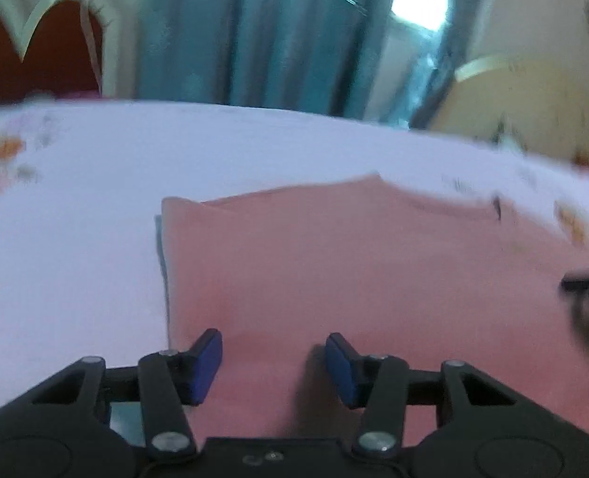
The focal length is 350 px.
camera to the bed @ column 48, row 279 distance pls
Approximately 15.3 centimeters
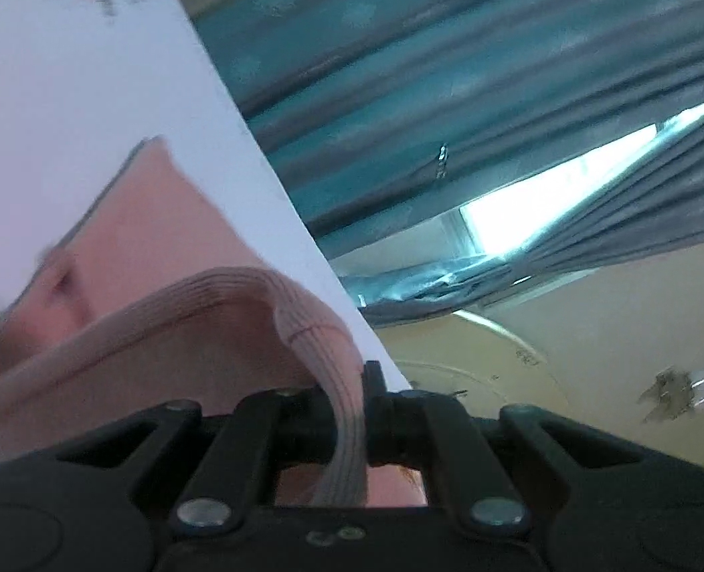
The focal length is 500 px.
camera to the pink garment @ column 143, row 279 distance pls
Approximately 28.7 centimeters
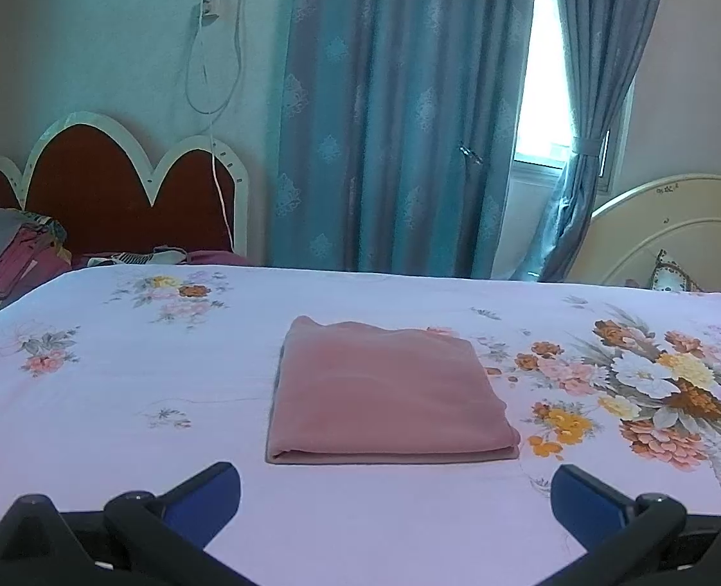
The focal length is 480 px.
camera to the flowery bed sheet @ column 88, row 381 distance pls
Approximately 51.9 centimeters
